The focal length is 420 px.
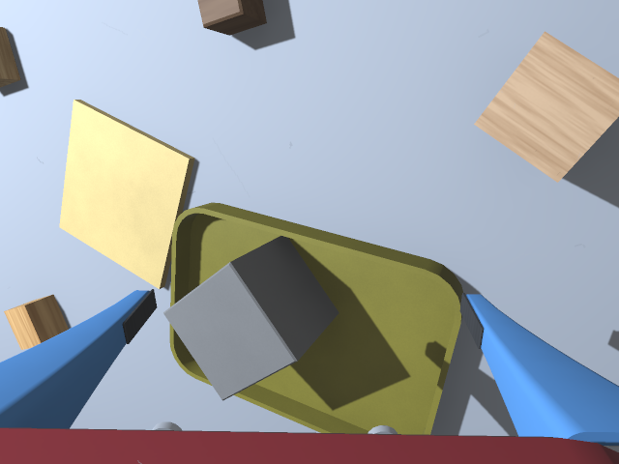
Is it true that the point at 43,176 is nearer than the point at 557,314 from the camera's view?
No

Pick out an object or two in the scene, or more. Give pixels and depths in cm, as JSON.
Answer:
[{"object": "block", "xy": [36, 321], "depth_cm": 30.6}, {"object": "cube", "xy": [252, 317], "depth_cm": 17.8}, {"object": "tray", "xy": [363, 341], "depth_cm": 21.6}, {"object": "tile", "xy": [123, 191], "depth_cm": 25.8}]

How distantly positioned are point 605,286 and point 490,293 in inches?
1.75

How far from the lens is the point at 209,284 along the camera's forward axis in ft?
0.60

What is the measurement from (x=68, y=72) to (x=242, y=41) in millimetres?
123

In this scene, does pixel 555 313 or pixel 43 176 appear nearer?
pixel 555 313

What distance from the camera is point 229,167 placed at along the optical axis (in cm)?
22.8

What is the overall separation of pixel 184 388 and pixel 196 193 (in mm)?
135

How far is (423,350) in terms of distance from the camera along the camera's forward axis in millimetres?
203

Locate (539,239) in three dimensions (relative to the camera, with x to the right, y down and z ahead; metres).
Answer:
(0.097, 0.003, 0.171)

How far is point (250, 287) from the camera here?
17.7 centimetres

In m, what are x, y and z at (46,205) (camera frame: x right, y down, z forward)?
(-0.179, -0.018, 0.298)

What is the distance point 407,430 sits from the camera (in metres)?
0.22

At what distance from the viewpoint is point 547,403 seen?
0.08 metres

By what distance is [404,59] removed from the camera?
6.97 inches

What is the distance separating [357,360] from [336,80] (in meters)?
0.14

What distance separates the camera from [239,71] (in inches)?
8.33
